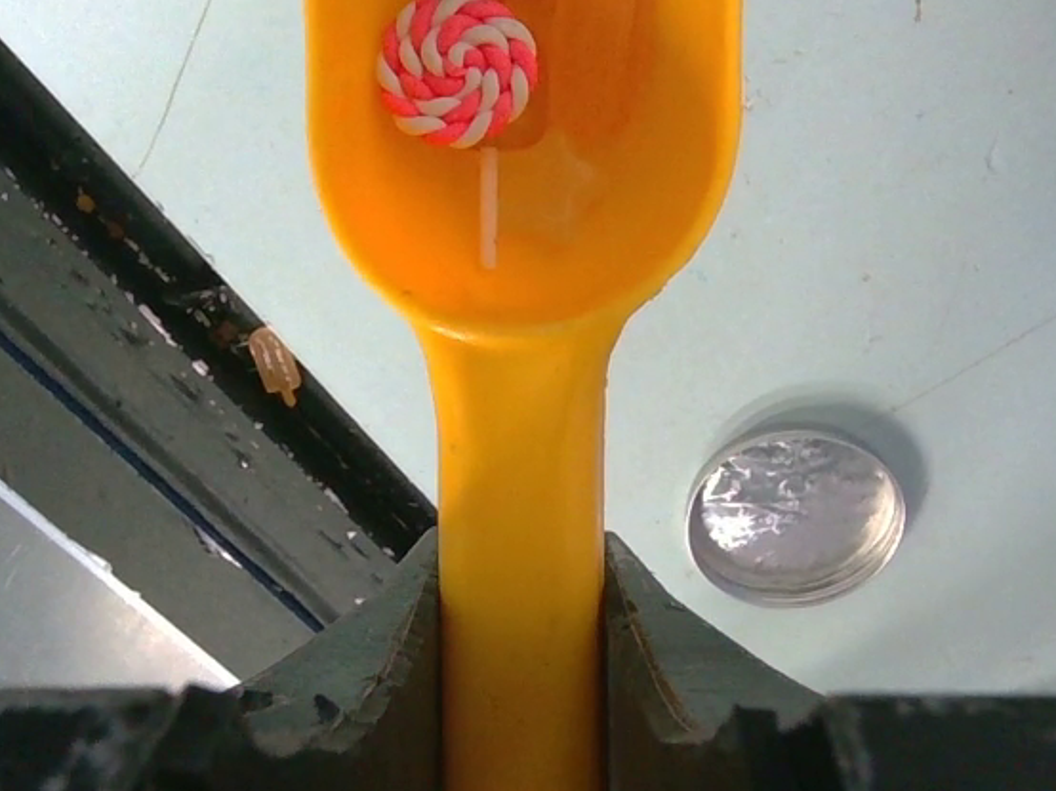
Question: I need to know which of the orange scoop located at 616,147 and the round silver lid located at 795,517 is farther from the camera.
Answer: the round silver lid

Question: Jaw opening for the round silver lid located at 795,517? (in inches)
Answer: 3.4 in

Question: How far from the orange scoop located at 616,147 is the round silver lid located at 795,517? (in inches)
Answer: 10.4 in

